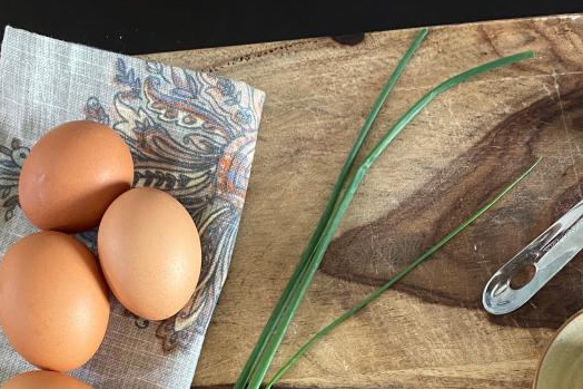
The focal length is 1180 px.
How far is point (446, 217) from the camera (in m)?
0.515
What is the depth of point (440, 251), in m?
0.513
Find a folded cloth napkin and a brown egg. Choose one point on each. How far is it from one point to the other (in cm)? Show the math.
Folded cloth napkin: pixel (134, 349), depth ~ 50.2 cm
Brown egg: pixel (51, 300), depth ~ 46.8 cm
Gap across the image ~ 3.2 cm
Depth gap = 50.2 - 46.8 = 3.4 cm
Straight-line distance = sqrt(gap across the image**2 + depth gap**2) = sqrt(3.2**2 + 3.4**2) = 4.7 cm
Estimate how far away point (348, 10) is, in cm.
65.3
